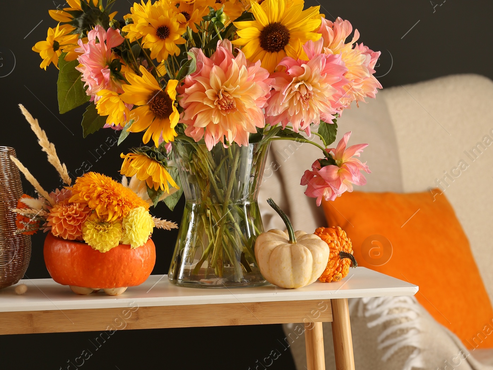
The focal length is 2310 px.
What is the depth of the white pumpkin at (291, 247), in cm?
351.4
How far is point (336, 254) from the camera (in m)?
3.609
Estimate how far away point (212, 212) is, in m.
3.564
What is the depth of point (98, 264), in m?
3.477
